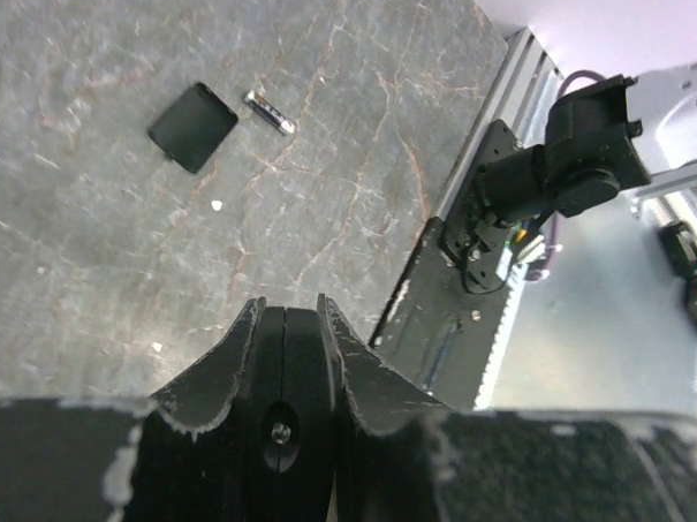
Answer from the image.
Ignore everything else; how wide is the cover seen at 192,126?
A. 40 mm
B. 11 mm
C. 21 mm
A
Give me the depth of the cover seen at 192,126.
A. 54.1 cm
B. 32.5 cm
B
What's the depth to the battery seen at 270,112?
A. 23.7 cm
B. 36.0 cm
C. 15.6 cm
B
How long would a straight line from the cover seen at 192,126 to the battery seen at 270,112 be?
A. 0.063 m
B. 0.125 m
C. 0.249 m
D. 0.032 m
A
